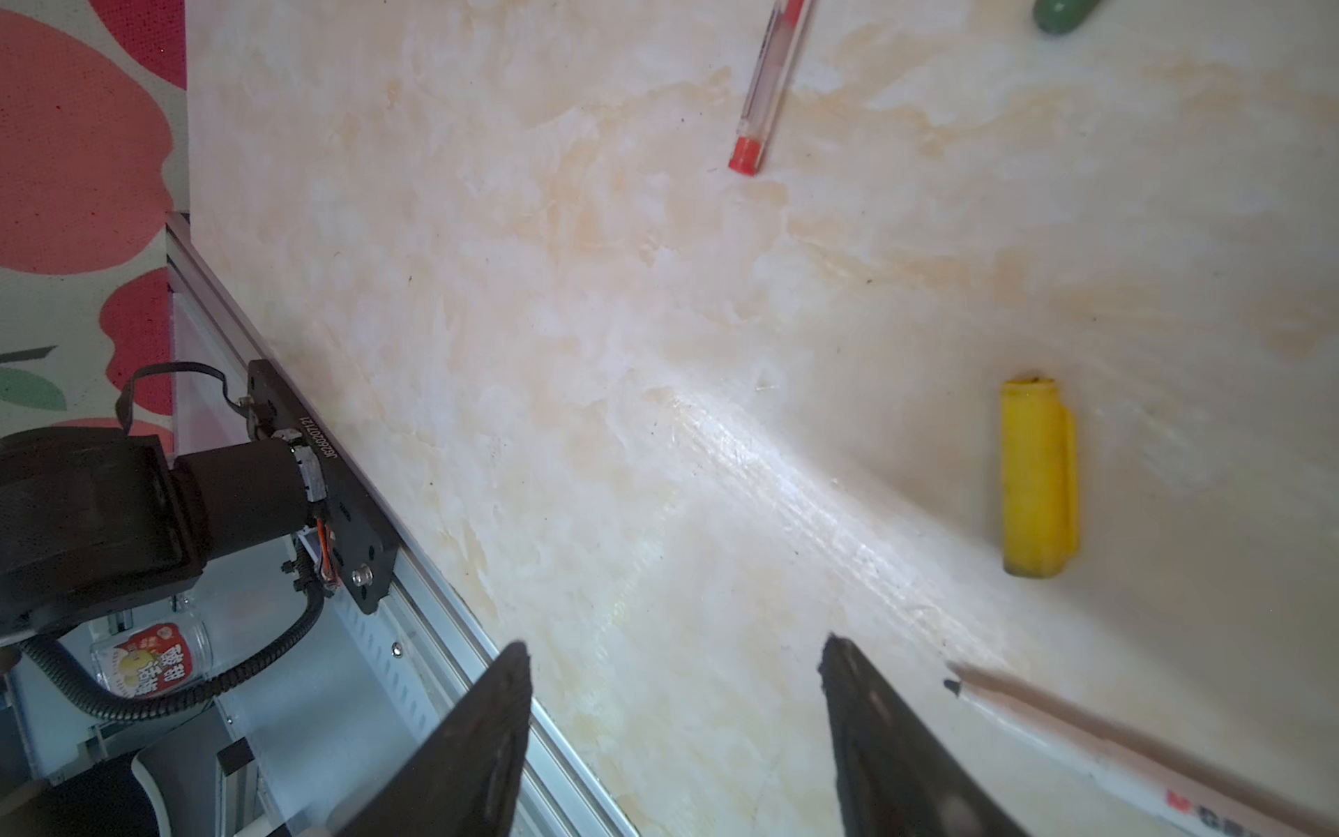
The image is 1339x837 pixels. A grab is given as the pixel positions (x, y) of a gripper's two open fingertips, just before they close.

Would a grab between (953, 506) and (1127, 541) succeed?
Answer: Yes

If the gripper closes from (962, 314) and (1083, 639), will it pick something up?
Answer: Yes

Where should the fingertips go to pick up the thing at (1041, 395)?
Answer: [[1007, 333], [1066, 608]]

